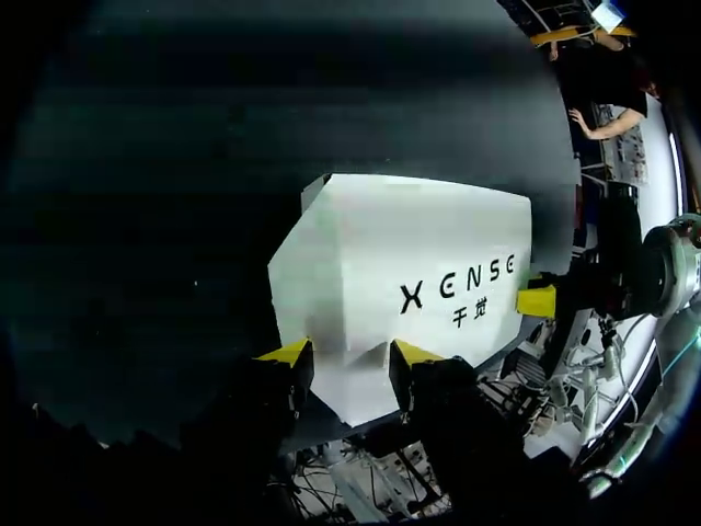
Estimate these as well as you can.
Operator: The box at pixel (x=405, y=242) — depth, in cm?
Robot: Depth: 10.7 cm.
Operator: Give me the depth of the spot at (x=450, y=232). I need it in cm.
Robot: 11.8 cm, roughly.
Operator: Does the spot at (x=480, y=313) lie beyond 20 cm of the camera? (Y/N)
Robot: N
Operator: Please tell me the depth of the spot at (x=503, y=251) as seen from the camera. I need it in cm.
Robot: Roughly 14.6 cm from the viewpoint.
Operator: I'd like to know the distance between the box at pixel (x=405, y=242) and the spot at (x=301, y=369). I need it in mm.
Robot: Around 74 mm, point to point.
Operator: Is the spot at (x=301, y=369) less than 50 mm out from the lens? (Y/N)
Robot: N
